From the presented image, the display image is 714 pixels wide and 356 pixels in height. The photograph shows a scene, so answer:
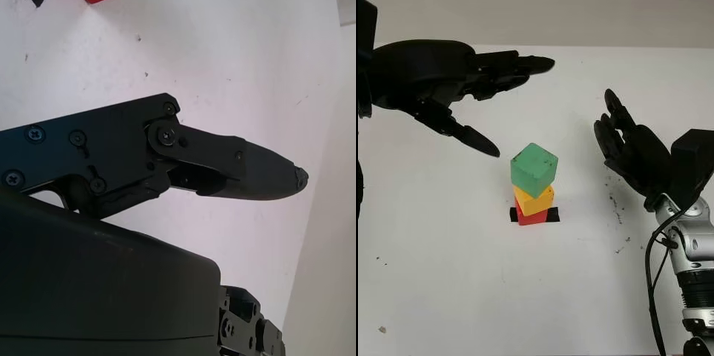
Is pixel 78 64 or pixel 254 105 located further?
pixel 254 105

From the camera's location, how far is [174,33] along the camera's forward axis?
271 mm

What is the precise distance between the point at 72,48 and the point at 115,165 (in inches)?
5.57

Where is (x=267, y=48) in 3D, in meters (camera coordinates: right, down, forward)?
(0.115, -0.166, 0.424)

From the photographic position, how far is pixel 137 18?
23.6cm

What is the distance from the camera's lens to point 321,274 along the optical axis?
77.7 centimetres

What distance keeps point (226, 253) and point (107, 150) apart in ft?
1.012

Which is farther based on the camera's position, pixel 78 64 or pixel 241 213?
pixel 241 213

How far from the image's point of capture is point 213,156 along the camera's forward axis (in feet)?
0.318

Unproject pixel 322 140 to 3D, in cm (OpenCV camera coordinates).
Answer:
(29.2, -7.7, 66.5)

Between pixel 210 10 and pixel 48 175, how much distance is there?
29.0 centimetres

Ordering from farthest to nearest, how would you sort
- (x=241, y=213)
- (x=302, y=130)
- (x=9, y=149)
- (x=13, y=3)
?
(x=302, y=130) → (x=241, y=213) → (x=13, y=3) → (x=9, y=149)

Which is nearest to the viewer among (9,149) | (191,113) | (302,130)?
(9,149)

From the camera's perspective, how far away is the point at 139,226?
0.833ft

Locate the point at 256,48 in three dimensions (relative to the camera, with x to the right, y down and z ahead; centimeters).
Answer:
(9.3, -15.5, 39.5)

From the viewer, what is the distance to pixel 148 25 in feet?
0.803

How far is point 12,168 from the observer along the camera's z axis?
7.1 centimetres

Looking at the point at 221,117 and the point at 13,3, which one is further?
the point at 221,117

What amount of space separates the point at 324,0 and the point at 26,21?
66.3 cm

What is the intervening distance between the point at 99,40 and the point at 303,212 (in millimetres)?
496

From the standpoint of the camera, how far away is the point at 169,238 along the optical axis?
0.936ft

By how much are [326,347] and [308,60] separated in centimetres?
58.6

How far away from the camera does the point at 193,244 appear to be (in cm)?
31.4
